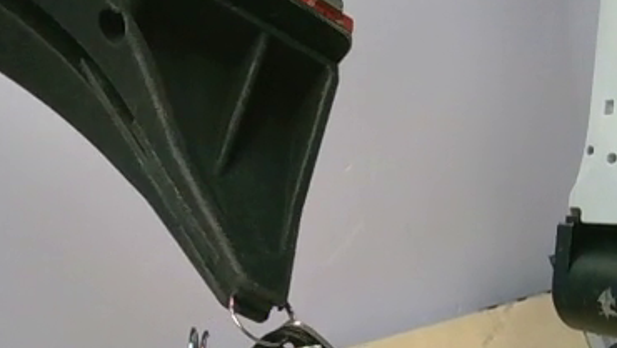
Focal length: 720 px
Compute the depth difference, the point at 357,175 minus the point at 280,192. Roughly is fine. The point at 357,175 is 57 centimetres farther back.
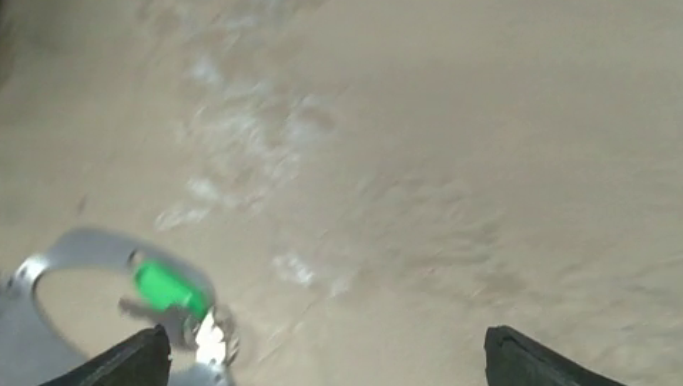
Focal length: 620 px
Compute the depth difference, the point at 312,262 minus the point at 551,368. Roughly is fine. The point at 312,262 is 22 centimetres farther back.
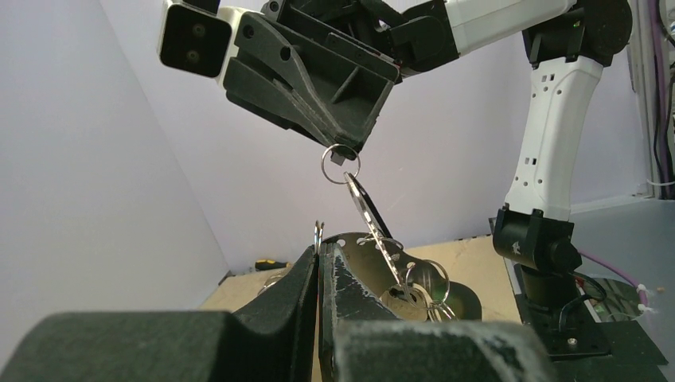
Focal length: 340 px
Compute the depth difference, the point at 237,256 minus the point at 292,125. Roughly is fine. The point at 237,256 is 77 centimetres farther back.
